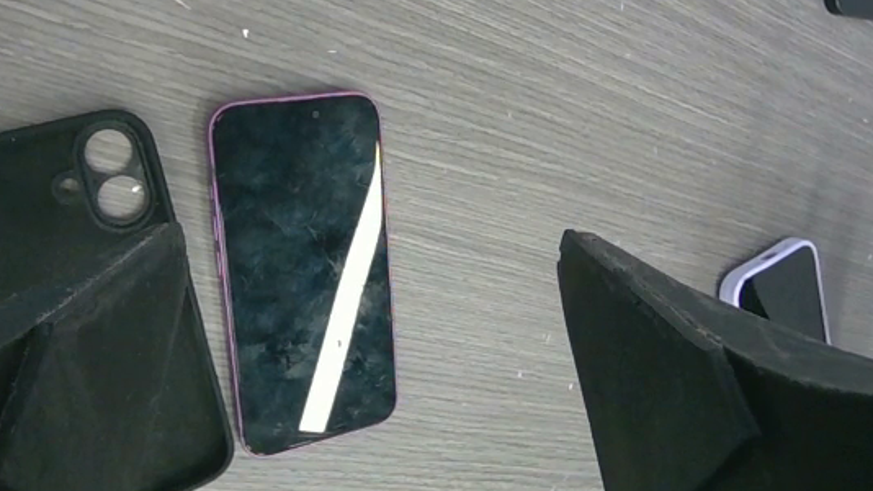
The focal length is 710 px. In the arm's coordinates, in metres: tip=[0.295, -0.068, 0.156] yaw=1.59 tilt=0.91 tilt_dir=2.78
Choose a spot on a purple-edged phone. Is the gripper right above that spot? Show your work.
Purple-edged phone: at (293, 146)
Where the gripper would land: (222, 190)
Error right in the picture ≈ 0.027 m
Error up in the picture ≈ 0.016 m
Picture right, in the arm's axes = (cos(yaw), sin(yaw)) = (cos(1.59), sin(1.59)) = (-0.019, 1.000)
Picture up, in the arm's axes = (-sin(yaw), cos(yaw)) = (-1.000, -0.019)
Move = error right × picture right + error up × picture up = 0.027 × (-0.019, 1.000) + 0.016 × (-1.000, -0.019) = (-0.017, 0.027) m
New position = tip + move = (0.295, -0.068) + (-0.017, 0.027) = (0.278, -0.041) m
Distance to move = √((-0.017)² + 0.027²) = 0.032 m
Lined up (within 0.02 m)? 0.032 ≥ 0.02, so no
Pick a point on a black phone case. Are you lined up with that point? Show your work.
Black phone case: at (23, 238)
Where the gripper would land: (222, 190)
Error right in the picture ≈ -0.070 m
Error up in the picture ≈ -0.014 m
Picture right, in the arm's axes = (cos(yaw), sin(yaw)) = (cos(1.59), sin(1.59)) = (-0.019, 1.000)
Picture up, in the arm's axes = (-sin(yaw), cos(yaw)) = (-1.000, -0.019)
Move = error right × picture right + error up × picture up = -0.070 × (-0.019, 1.000) + (-0.014) × (-1.000, -0.019) = (0.015, -0.070) m
New position = tip + move = (0.295, -0.068) + (0.015, -0.070) = (0.310, -0.138) m
Distance to move = √(0.015² + (-0.070)²) = 0.072 m
Lined up (within 0.02 m)? 0.072 ≥ 0.02, so no
